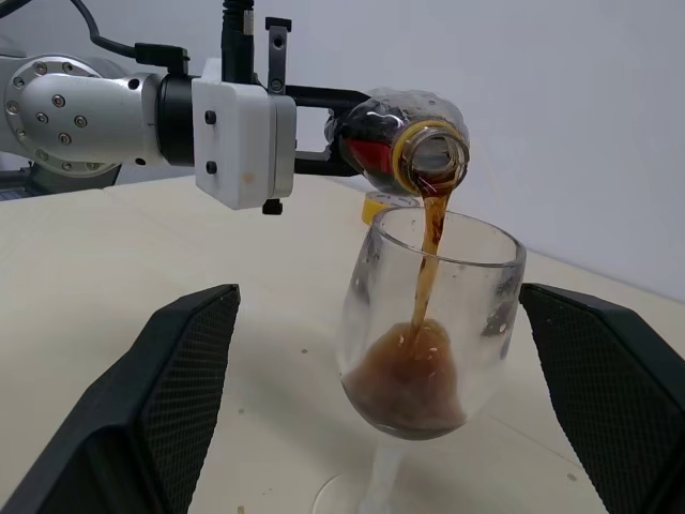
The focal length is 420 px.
will need to grip the bottle near x=402, y=138, how wide is it
Reply in plain English.
Answer:
The span of the bottle near x=402, y=138 from edge to edge is 4.6 centimetres.
Tell me the distance from the camera to the bottle near x=402, y=138. Reply in plain English.
Answer:
Relative to the camera, the bottle near x=402, y=138 sits at a depth of 16.6 centimetres.
